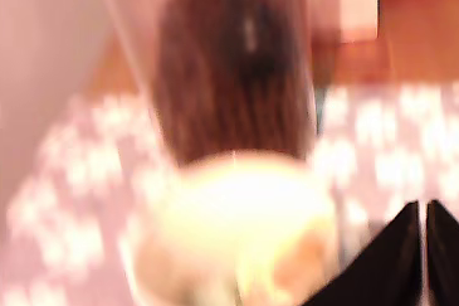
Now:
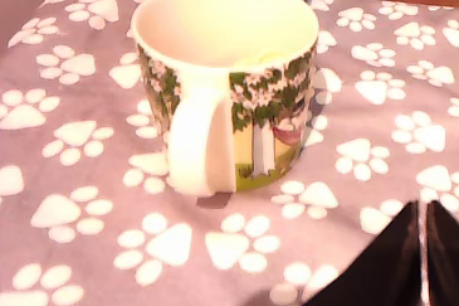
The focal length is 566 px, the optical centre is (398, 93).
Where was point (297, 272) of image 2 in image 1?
out of view
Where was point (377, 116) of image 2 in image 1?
hidden
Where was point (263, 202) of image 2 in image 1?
out of view
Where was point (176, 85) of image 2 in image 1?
out of view
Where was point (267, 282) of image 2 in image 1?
out of view
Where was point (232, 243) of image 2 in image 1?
out of view
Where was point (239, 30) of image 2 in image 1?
[249, 206]
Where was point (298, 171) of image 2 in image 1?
out of view
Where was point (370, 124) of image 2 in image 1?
hidden
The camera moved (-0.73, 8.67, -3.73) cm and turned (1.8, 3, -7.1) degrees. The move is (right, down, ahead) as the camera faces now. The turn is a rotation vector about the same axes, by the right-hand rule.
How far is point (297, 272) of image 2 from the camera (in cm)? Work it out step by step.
In image 1: out of view, so can't triangulate
Depth by eye: about 24.9 cm
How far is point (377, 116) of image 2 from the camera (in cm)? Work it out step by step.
In image 1: hidden, so can't triangulate
Depth by eye: about 34.2 cm
